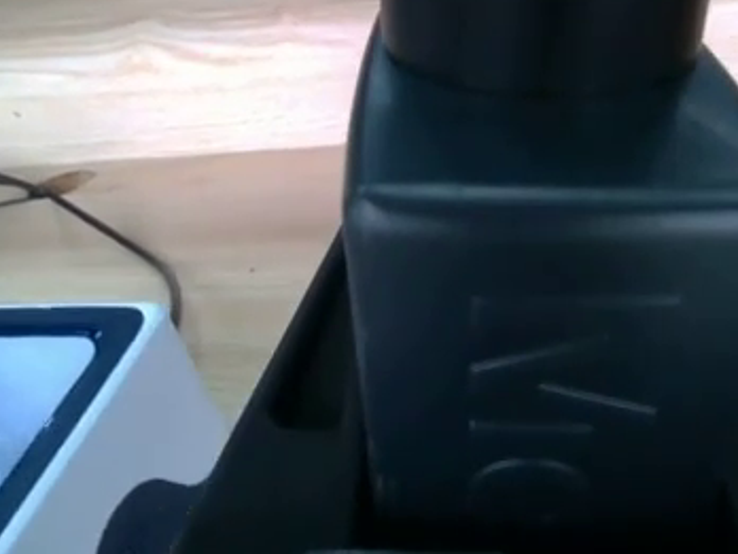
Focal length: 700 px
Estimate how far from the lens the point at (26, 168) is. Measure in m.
The camera is 0.536 metres from the point at (26, 168).

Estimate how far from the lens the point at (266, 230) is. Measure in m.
The camera is 0.387 metres from the point at (266, 230).

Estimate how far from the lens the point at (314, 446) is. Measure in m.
The camera is 0.078 metres from the point at (314, 446).

